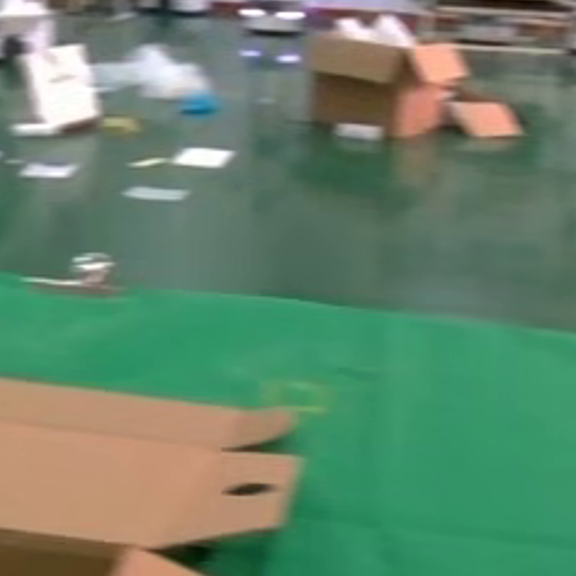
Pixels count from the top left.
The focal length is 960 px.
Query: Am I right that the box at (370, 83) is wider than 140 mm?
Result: yes
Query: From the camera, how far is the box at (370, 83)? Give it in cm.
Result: It's roughly 405 cm from the lens.
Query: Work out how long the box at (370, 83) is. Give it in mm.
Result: Probably 587 mm.
